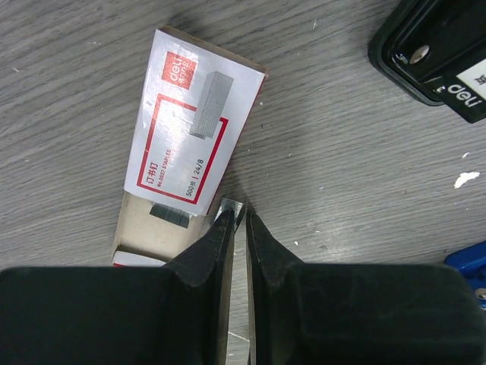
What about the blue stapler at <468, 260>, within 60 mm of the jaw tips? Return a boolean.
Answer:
false
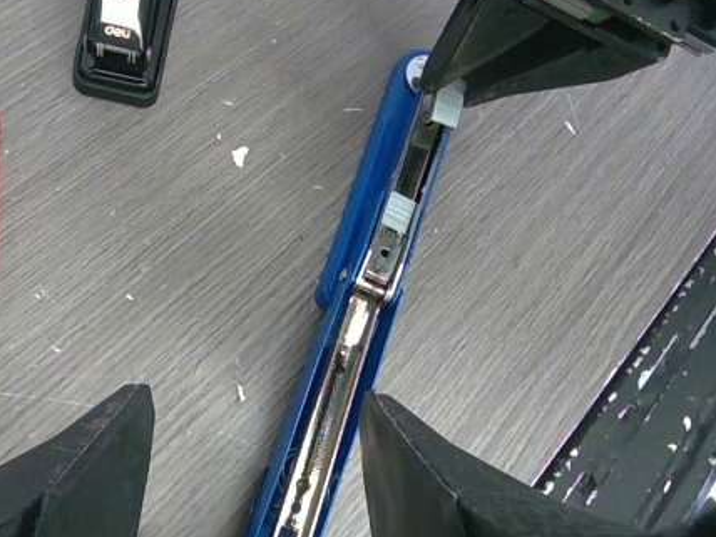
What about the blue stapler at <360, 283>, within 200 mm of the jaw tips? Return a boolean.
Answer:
true
